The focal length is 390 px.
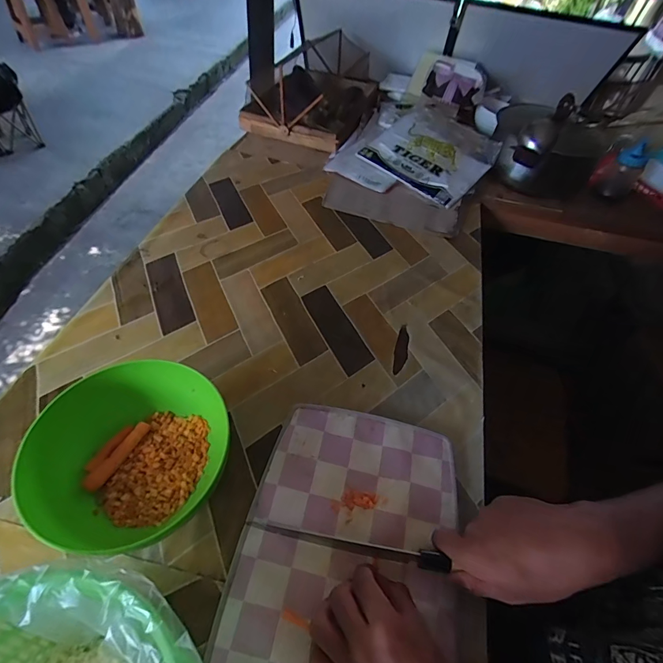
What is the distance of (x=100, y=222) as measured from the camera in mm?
2140

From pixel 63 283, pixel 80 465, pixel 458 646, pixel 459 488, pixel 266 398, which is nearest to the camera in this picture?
pixel 458 646

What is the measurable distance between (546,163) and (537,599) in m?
0.745

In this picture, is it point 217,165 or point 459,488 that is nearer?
point 459,488

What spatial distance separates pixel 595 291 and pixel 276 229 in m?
1.105

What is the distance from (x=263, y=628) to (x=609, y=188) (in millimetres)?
1010

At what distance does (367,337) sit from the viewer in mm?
582

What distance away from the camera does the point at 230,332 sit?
22.33 inches

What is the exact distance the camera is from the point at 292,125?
905 mm

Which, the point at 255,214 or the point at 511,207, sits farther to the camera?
the point at 511,207

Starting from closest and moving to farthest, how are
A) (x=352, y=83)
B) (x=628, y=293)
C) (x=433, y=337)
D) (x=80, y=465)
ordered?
(x=80, y=465)
(x=433, y=337)
(x=352, y=83)
(x=628, y=293)

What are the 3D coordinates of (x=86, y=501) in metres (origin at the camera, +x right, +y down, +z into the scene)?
(-0.250, 0.173, 0.392)

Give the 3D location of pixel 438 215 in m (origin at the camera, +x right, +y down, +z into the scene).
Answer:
(0.215, -0.234, 0.775)

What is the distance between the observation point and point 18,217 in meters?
2.001

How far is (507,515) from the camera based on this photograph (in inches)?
13.67

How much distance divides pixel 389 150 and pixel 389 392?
57.8 cm

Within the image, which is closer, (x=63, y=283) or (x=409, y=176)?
(x=409, y=176)

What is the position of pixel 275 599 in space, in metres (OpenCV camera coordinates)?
(-0.053, 0.251, 0.361)

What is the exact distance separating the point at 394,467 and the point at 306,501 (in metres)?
0.107

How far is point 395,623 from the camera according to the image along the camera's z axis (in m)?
0.306

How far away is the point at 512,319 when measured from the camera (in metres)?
1.368

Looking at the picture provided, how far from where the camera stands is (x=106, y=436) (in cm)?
42.3

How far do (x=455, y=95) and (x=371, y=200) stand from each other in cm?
41.3
